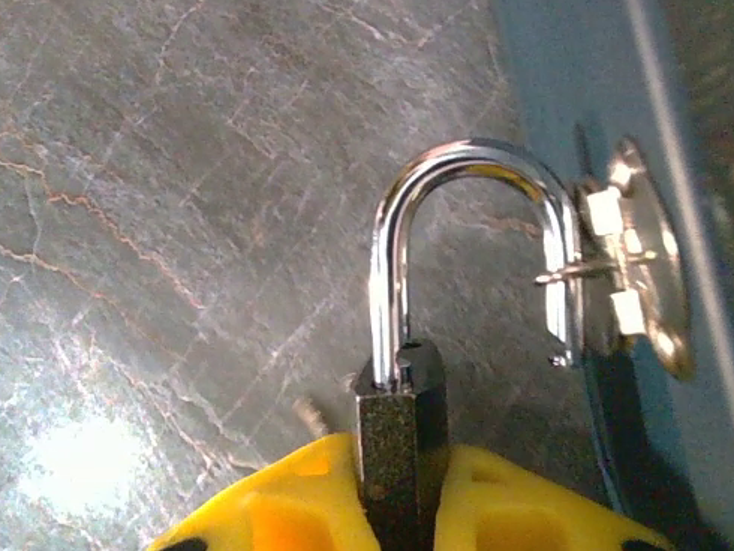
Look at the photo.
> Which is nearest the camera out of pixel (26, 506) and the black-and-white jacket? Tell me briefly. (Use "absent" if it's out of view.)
absent
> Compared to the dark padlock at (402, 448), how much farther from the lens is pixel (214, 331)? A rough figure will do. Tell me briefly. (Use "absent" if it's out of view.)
2 inches.
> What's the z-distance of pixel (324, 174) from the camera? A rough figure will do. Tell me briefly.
I'd estimate 5 inches.
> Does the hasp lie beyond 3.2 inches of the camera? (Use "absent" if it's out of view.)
Nope.
